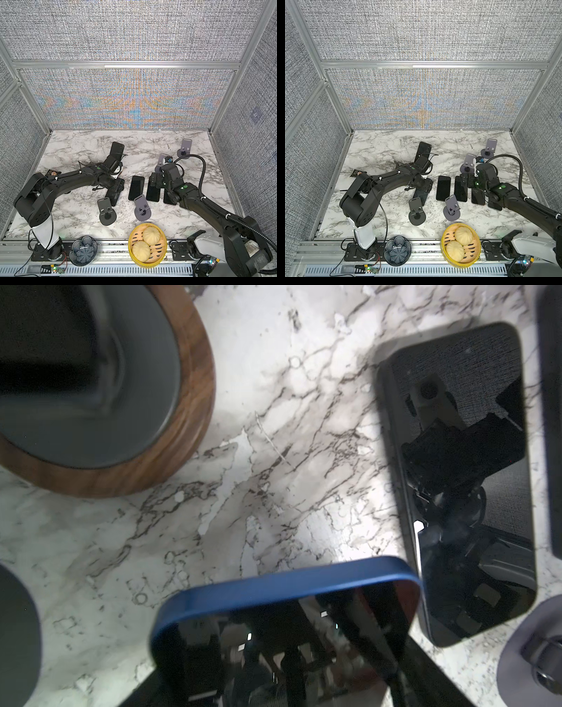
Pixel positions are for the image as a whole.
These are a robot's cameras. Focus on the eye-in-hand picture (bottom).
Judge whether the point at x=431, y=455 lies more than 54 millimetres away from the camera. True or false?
true

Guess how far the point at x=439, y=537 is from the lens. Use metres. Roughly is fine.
about 0.11 metres

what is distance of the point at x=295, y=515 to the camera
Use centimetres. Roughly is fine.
about 11 centimetres

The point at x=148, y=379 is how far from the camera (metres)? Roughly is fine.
about 0.09 metres

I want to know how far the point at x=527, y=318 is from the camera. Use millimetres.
about 109 millimetres

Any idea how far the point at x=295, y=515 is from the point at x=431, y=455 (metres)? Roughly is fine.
about 0.07 metres

